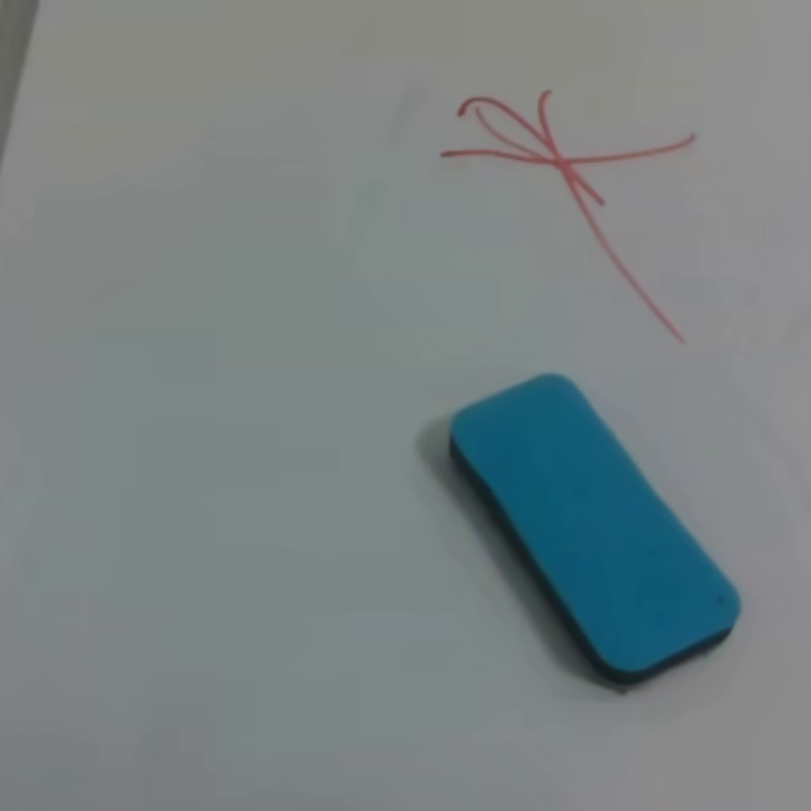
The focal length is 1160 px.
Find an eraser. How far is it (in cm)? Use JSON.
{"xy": [626, 574], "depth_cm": 36.3}
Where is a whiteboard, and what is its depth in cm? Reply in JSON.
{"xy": [251, 655], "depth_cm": 37.4}
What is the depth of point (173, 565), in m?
0.39
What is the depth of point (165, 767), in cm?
35.9
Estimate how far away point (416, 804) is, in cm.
34.9
